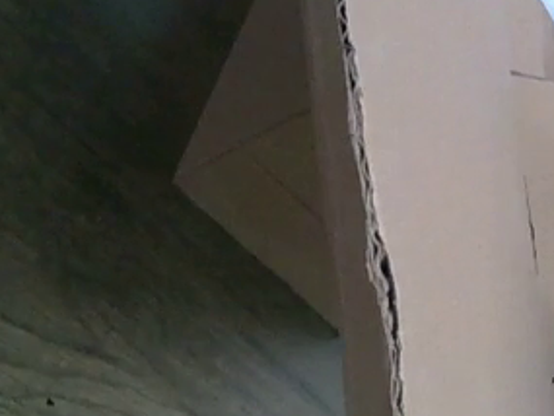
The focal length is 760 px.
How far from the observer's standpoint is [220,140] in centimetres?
47.1

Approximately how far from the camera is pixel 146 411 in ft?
1.365

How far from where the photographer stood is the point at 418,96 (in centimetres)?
30.5

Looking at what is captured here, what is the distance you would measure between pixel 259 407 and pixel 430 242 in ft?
0.761

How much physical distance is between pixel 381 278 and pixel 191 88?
1.455 feet

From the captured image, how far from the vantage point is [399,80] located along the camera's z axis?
0.291 metres

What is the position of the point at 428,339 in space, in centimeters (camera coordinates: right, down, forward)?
(5.4, 4.7, 26.7)

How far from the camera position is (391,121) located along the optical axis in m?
0.279

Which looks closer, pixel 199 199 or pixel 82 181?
pixel 82 181

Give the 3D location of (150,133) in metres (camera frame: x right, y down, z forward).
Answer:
(-0.077, -0.046, 0.488)

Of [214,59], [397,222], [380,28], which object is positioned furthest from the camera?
[214,59]

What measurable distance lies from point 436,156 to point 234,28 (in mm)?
324

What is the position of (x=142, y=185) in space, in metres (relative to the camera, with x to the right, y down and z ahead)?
(-0.078, -0.013, 0.467)

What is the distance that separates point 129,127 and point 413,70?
223mm

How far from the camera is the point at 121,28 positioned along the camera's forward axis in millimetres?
499

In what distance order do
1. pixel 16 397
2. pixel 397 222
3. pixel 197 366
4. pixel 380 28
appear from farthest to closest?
pixel 197 366
pixel 16 397
pixel 380 28
pixel 397 222

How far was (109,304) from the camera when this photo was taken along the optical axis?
16.62 inches

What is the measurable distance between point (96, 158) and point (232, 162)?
0.076 meters

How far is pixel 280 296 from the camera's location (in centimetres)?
53.0

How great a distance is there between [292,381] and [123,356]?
0.444ft

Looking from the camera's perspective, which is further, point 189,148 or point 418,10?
point 189,148

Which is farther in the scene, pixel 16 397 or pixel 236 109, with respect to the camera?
pixel 236 109

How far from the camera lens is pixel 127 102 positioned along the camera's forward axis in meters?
0.480
